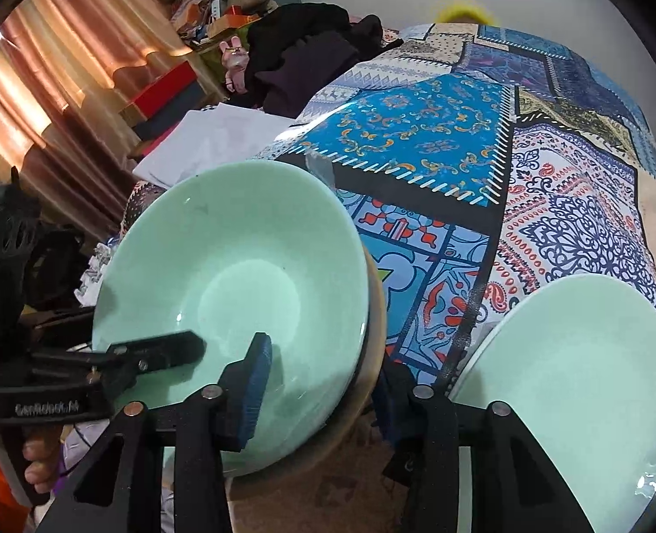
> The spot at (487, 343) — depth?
Around 8.6 cm.
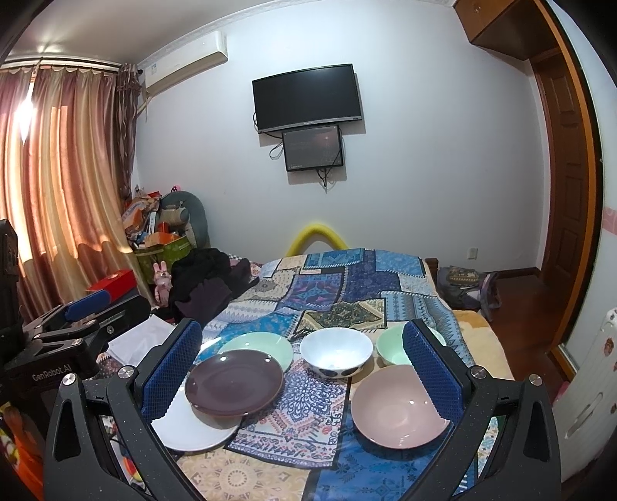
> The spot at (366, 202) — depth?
Around 153.9 cm.
